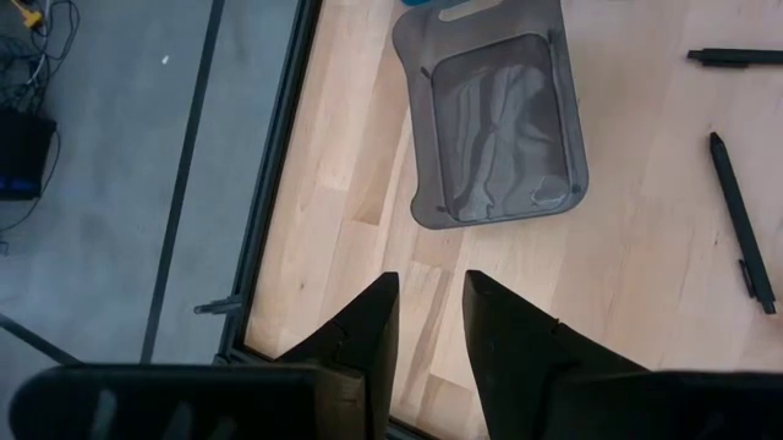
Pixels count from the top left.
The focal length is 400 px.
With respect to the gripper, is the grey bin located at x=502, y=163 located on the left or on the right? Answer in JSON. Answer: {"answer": "right"}
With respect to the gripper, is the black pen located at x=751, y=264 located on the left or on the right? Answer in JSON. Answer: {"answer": "right"}
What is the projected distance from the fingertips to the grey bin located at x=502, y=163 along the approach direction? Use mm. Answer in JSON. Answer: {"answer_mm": 289}
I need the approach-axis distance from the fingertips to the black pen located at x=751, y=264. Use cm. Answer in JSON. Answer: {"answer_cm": 17.8}
